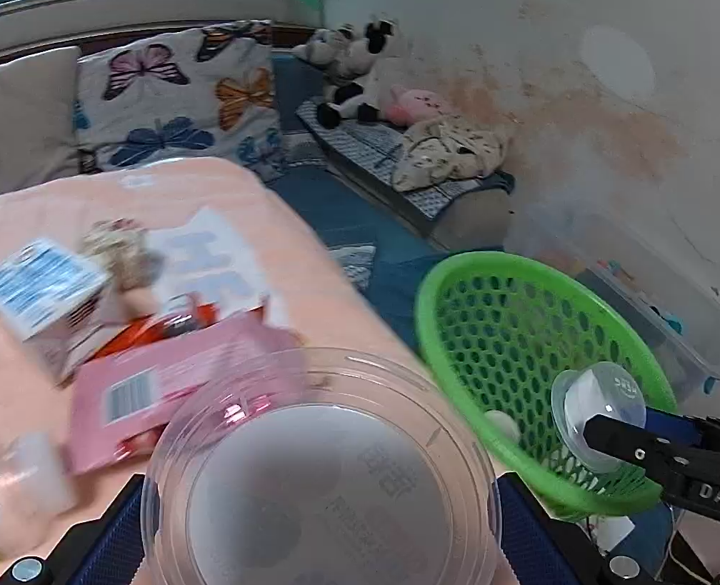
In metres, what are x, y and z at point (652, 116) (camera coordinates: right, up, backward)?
(0.622, 0.396, -0.729)

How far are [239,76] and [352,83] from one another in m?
0.348

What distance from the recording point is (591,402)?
8.66 inches

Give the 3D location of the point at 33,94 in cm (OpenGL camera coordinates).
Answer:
(-74.8, 51.4, -75.5)

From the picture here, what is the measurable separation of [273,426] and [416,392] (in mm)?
41

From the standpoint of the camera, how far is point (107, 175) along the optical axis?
1.461 feet

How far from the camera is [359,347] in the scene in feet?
0.956

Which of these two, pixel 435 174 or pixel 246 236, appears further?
pixel 435 174

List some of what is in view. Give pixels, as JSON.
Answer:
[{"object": "clear tub", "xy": [323, 516]}]

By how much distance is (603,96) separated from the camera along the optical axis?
81.3cm

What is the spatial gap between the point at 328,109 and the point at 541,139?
0.621 metres

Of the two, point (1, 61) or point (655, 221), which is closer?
point (655, 221)

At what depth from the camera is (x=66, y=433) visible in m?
0.193

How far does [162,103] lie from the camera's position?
3.134ft

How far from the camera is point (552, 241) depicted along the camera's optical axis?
0.684 m

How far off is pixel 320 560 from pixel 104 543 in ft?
0.178

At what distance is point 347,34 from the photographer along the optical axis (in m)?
1.306

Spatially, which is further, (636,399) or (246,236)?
(246,236)
